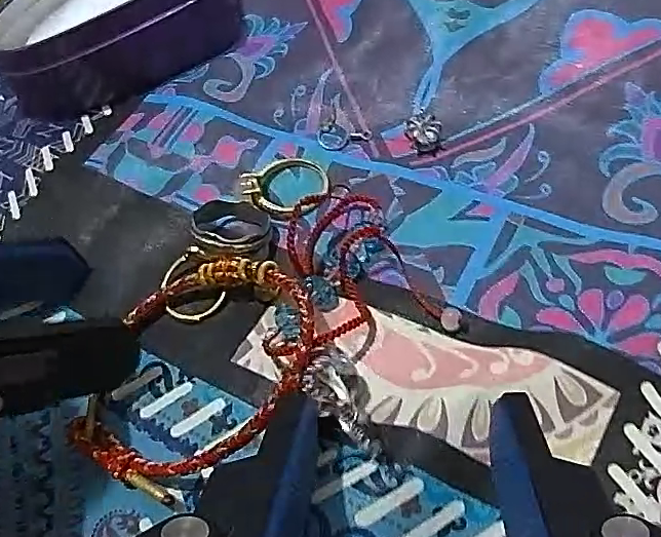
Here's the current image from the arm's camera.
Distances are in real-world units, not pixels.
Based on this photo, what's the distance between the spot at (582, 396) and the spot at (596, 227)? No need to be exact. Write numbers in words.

two inches

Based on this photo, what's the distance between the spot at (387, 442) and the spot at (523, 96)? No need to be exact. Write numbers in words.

four inches

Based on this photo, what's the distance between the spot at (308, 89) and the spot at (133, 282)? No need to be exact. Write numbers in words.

three inches

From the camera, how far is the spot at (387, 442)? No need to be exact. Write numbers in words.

five inches

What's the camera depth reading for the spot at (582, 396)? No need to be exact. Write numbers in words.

five inches

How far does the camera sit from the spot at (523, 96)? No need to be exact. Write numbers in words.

seven inches

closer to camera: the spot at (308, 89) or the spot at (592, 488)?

the spot at (592, 488)

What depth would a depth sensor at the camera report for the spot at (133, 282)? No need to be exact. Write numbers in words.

seven inches

